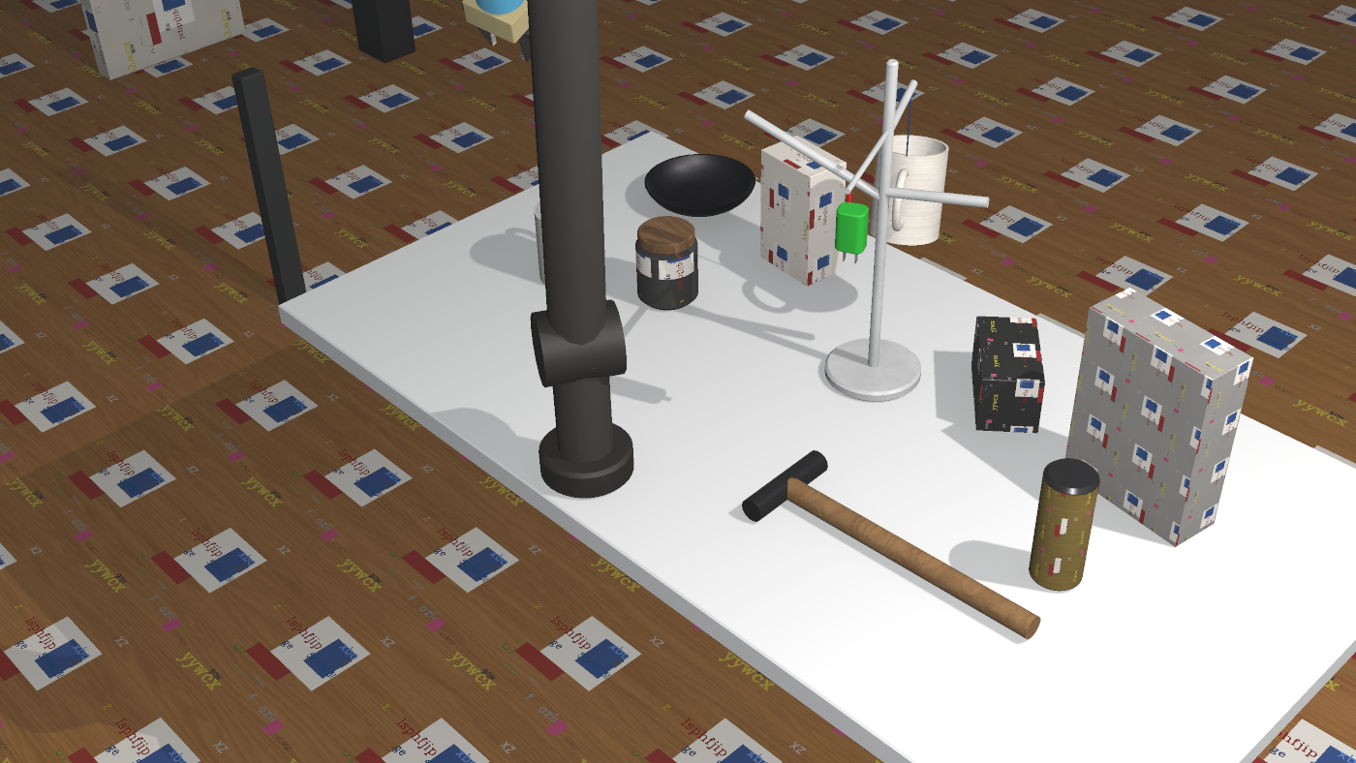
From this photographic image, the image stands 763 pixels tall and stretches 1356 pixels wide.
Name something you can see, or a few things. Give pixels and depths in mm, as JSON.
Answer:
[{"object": "box", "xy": [1007, 375], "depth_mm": 1746}, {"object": "jar", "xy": [666, 262], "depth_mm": 1941}]

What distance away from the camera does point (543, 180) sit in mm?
1477

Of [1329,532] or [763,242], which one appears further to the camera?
[763,242]

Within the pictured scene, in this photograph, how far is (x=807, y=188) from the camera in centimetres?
194.4

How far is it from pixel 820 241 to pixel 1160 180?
174.3 centimetres

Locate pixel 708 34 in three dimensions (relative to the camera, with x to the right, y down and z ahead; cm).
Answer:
(8.0, -90.6, 413.9)

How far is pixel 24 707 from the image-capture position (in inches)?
91.59

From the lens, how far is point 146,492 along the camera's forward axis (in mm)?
2710

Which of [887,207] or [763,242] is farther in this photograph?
[763,242]

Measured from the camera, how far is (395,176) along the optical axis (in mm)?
3570

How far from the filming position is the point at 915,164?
70.58 inches

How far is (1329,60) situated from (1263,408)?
1.506 meters

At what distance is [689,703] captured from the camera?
2.304 metres

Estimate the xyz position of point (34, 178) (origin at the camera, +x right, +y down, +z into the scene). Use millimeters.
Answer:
(-1461, -461, 3600)

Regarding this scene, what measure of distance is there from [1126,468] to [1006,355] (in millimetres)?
204

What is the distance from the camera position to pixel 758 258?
2.083m

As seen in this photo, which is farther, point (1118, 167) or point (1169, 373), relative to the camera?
point (1118, 167)

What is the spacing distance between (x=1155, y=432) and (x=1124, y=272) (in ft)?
5.518
